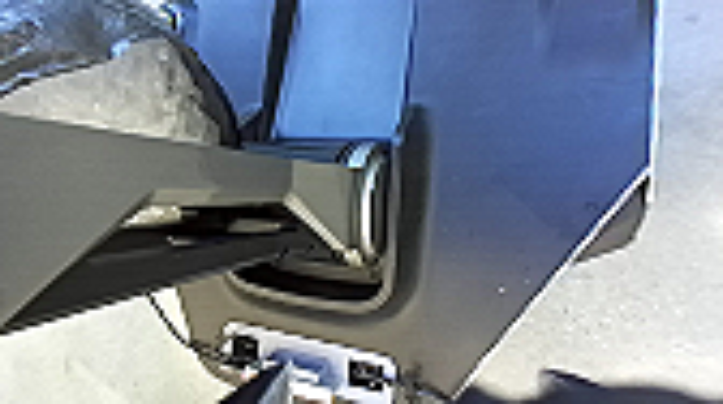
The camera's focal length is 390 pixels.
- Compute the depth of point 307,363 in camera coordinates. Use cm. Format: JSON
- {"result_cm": 44.7}
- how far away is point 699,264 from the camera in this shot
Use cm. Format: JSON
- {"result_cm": 53.7}
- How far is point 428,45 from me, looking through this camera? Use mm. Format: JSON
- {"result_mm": 396}
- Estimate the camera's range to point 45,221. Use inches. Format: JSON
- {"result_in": 5.0}
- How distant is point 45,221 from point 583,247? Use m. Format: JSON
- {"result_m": 0.358}
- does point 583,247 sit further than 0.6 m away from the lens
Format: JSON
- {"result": false}
